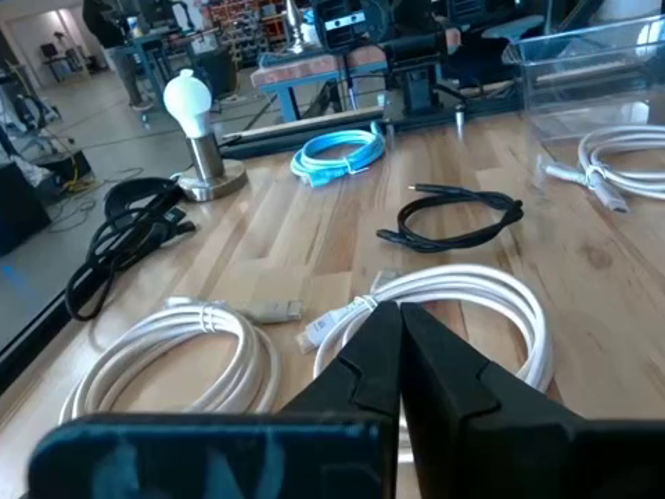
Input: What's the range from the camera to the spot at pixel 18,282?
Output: Depth: 258.8 cm.
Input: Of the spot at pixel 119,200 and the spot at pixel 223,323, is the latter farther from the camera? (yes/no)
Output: no
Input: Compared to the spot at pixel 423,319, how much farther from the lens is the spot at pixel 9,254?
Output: 287.5 cm more distance.
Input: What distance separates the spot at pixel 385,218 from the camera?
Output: Close to 42.4 cm.
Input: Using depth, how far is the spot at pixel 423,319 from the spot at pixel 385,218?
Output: They're about 33.4 cm apart.
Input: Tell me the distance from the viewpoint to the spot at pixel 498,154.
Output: About 48.5 cm.
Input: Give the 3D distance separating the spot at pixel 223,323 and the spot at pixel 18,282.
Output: roughly 281.3 cm
